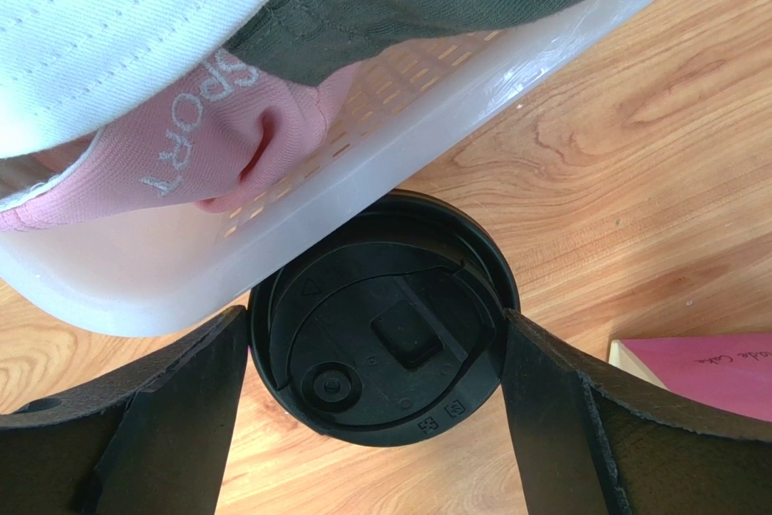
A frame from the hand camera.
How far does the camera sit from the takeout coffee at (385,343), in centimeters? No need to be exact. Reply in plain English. The takeout coffee at (385,343) is at a depth of 14 cm.
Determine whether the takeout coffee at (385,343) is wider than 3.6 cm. Yes
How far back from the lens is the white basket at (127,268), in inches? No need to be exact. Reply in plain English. The distance from the camera to the white basket at (127,268) is 5 in.
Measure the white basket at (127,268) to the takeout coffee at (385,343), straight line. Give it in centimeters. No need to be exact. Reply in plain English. As the crow flies, the white basket at (127,268) to the takeout coffee at (385,343) is 8 cm.
